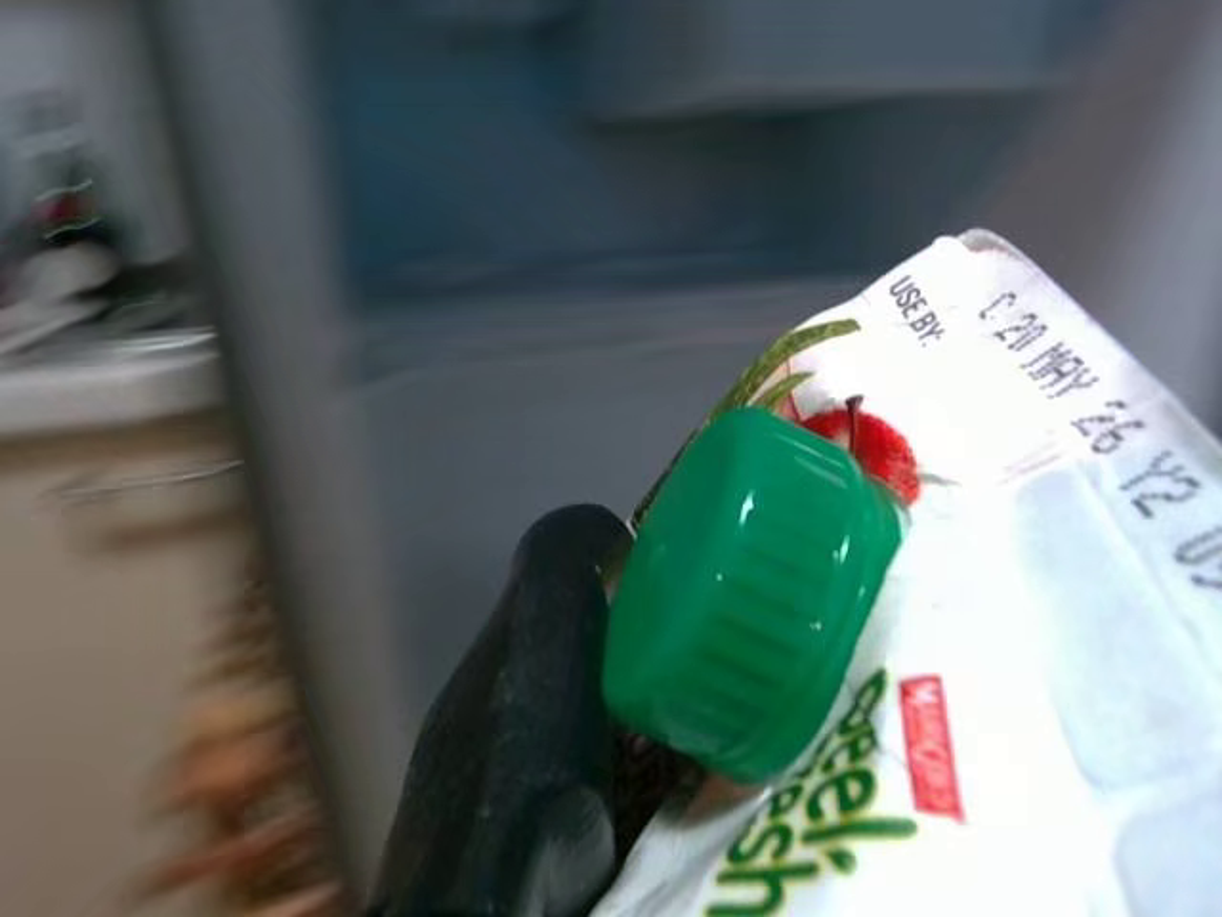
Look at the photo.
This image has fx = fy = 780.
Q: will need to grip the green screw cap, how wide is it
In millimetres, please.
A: 20mm
